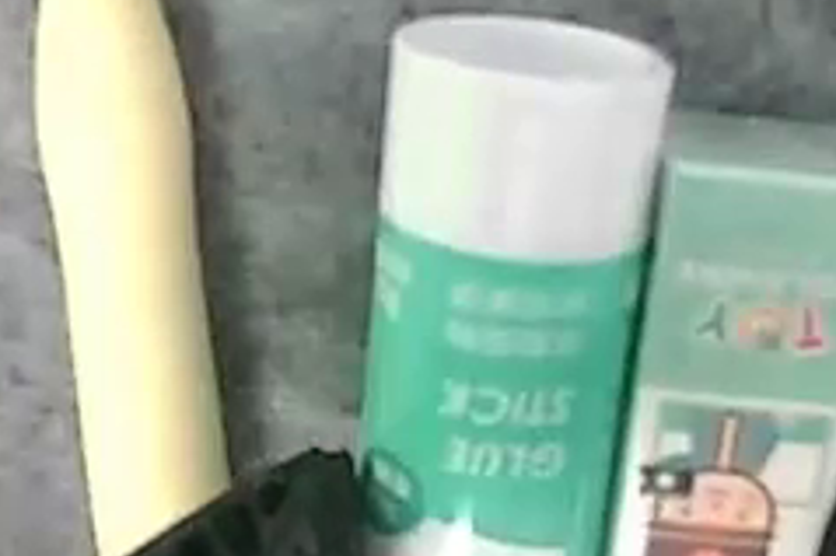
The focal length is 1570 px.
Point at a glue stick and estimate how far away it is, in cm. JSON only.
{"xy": [522, 120], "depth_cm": 10.8}
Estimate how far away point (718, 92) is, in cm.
11.9
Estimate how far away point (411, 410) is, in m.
0.119
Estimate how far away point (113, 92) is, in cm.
11.8
